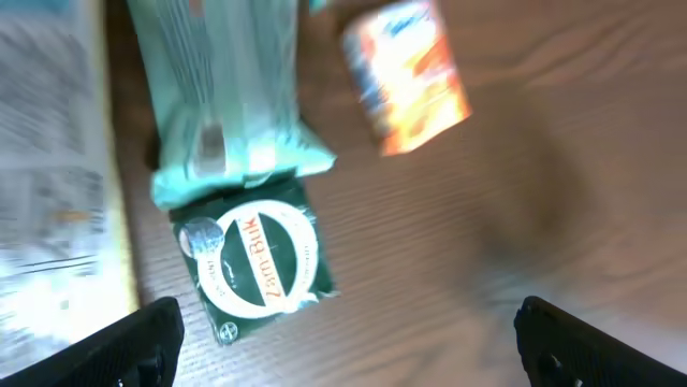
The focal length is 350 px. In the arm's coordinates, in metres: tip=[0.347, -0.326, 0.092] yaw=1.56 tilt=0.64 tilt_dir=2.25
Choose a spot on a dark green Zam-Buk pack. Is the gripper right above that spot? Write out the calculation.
Dark green Zam-Buk pack: pixel (262, 263)
Going straight down, the gripper lands at: (262, 255)
Offset right in the image: about 0.000 m
Offset up in the image: about -0.004 m
Image right, in the arm's axes = (cos(yaw), sin(yaw)) = (cos(1.56), sin(1.56)) = (0.011, 1.000)
Image up, in the arm's axes = (-sin(yaw), cos(yaw)) = (-1.000, 0.011)
Move = offset right * image right + offset up * image up = 0.000 * (0.011, 1.000) + (-0.004) * (-1.000, 0.011) = (0.004, 0.000) m
Target = tip + move = (0.347, -0.326) + (0.004, 0.000) = (0.351, -0.326) m
Length of the move = sqrt(0.004^2 + 0.000^2) = 0.004 m
Lined up (within 0.02 m)? 0.004 < 0.02, so yes
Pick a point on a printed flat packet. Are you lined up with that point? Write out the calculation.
Printed flat packet: pixel (53, 161)
Going straight down, the gripper lands at: (262, 255)
Offset right in the image: about -0.072 m
Offset up in the image: about 0.042 m
Image right, in the arm's axes = (cos(yaw), sin(yaw)) = (cos(1.56), sin(1.56)) = (0.011, 1.000)
Image up, in the arm's axes = (-sin(yaw), cos(yaw)) = (-1.000, 0.011)
Move = offset right * image right + offset up * image up = -0.072 * (0.011, 1.000) + 0.042 * (-1.000, 0.011) = (-0.043, -0.072) m
Target = tip + move = (0.347, -0.326) + (-0.043, -0.072) = (0.304, -0.398) m
Length of the move = sqrt((-0.043)^2 + (-0.072)^2) = 0.084 m
Lined up (within 0.02 m)? 0.084 >= 0.02, so no
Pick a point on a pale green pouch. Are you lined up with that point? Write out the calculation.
Pale green pouch: pixel (231, 97)
Going straight down, the gripper lands at: (262, 255)
Offset right in the image: about -0.016 m
Offset up in the image: about 0.069 m
Image right, in the arm's axes = (cos(yaw), sin(yaw)) = (cos(1.56), sin(1.56)) = (0.011, 1.000)
Image up, in the arm's axes = (-sin(yaw), cos(yaw)) = (-1.000, 0.011)
Move = offset right * image right + offset up * image up = -0.016 * (0.011, 1.000) + 0.069 * (-1.000, 0.011) = (-0.069, -0.015) m
Target = tip + move = (0.347, -0.326) + (-0.069, -0.015) = (0.278, -0.341) m
Length of the move = sqrt((-0.069)^2 + (-0.015)^2) = 0.071 m
Lined up (within 0.02 m)? 0.071 >= 0.02, so no
